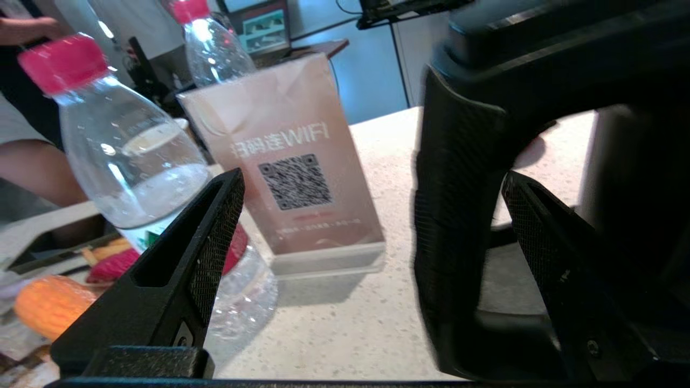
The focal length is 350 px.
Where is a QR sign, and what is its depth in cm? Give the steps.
Pixel: (293, 175)
Edges: (269, 189), (324, 176)
Size in pixels = √((324 − 269)² + (189 − 176)²) = 57 px
True size ≈ 4.4 cm
Depth = focal length × true size / size in pixels = 350 × 4.4 / 57 = 27.0 cm
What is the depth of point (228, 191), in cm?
11.2
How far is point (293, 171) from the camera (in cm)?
24.9
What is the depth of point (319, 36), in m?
1.447
